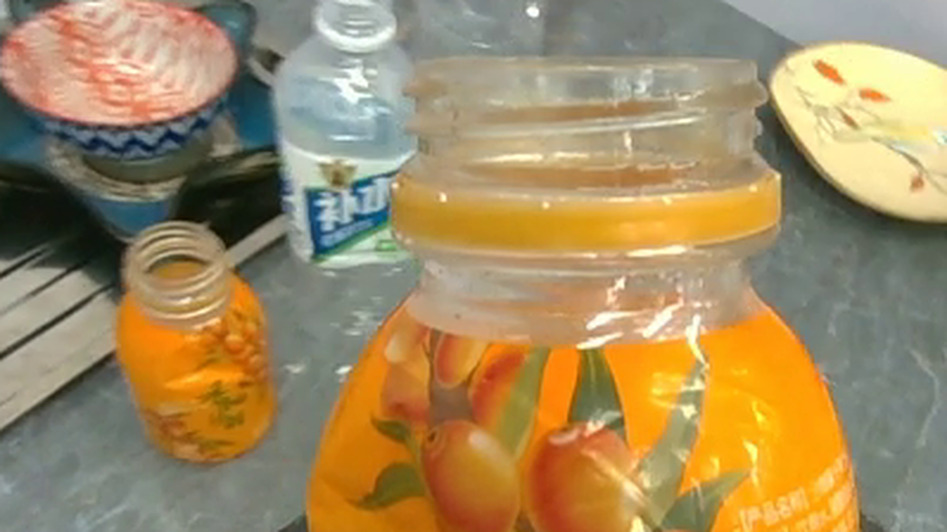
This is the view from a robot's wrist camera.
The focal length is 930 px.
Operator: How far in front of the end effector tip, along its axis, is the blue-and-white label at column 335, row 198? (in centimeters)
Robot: 24.7 cm.
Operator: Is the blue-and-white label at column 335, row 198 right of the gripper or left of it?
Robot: Left.
